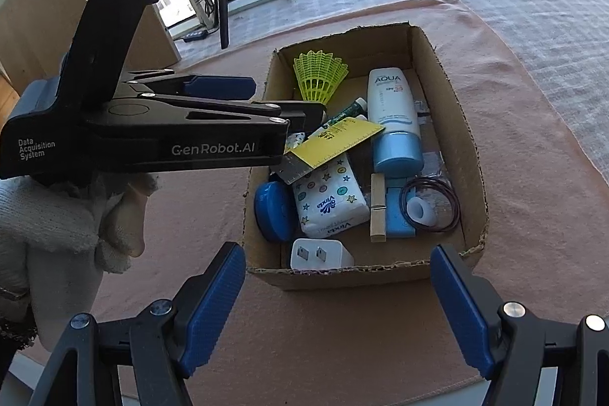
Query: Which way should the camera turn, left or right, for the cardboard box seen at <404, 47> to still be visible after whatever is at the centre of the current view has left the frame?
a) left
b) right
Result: b) right
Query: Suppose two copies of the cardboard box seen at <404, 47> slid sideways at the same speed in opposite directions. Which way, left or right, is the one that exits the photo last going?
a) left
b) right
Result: a) left
